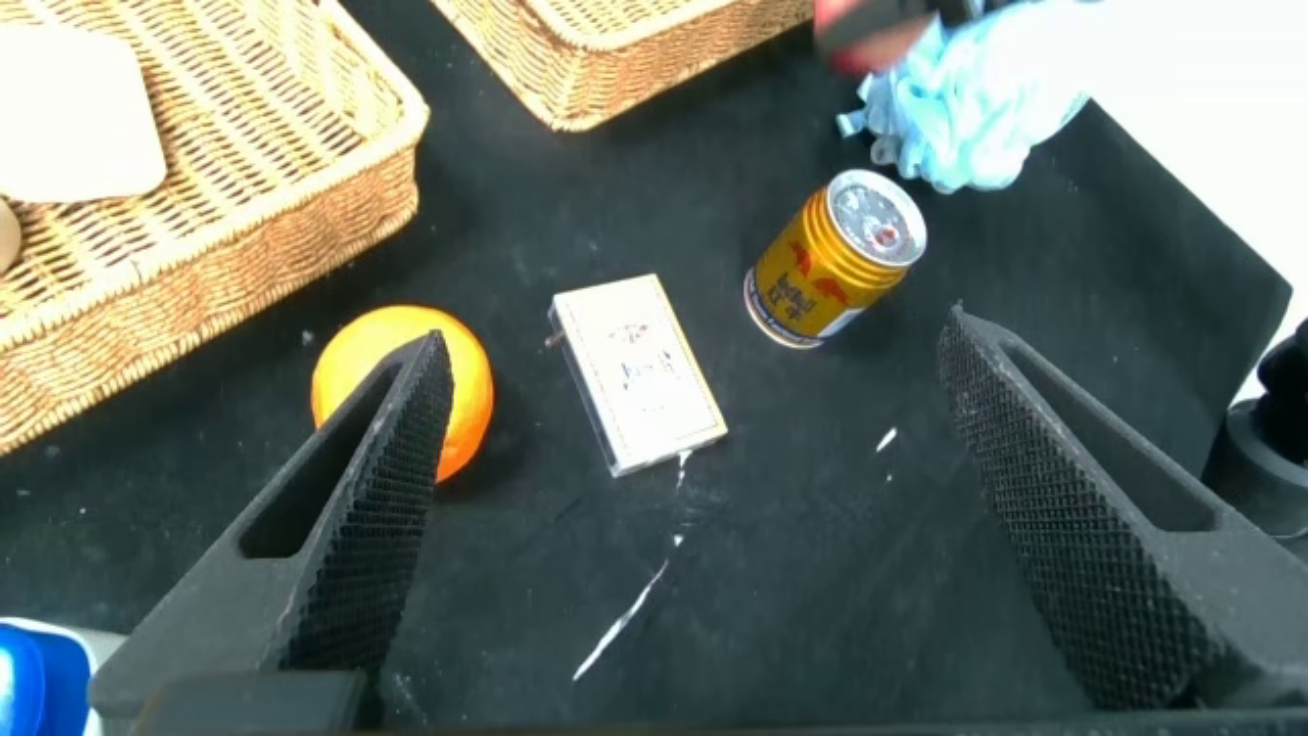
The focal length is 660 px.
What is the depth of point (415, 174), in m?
0.364
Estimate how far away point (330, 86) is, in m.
0.342
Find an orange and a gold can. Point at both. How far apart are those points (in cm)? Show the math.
Orange: at (393, 326), depth ≈ 25.7 cm
Gold can: at (838, 258), depth ≈ 33.6 cm
Difference in the image plane ≈ 20.1 cm
Depth difference = 33.6 − 25.7 = 7.9 cm
Straight-line distance = √(difference in the image plane² + depth difference²) = √(20.1² + 7.9²) = 21.6 cm
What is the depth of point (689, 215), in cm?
41.6
